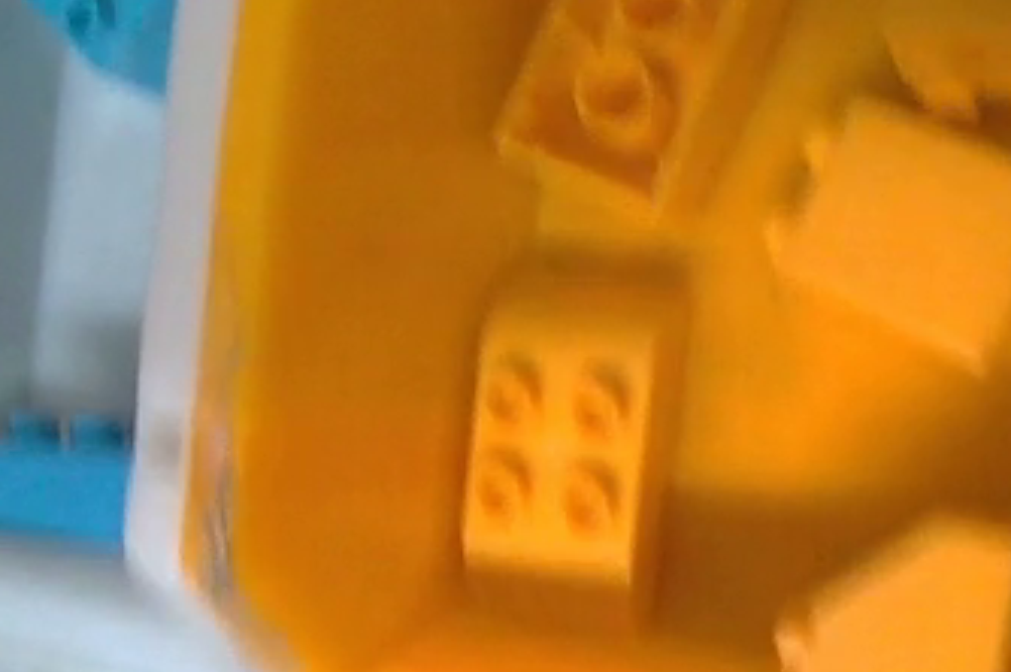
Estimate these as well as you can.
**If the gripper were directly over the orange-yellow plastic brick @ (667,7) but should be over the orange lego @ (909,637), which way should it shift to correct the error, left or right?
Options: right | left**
right

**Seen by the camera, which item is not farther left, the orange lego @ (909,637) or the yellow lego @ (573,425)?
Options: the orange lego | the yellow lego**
the orange lego

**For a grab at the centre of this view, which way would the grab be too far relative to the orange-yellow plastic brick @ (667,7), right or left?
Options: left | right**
left

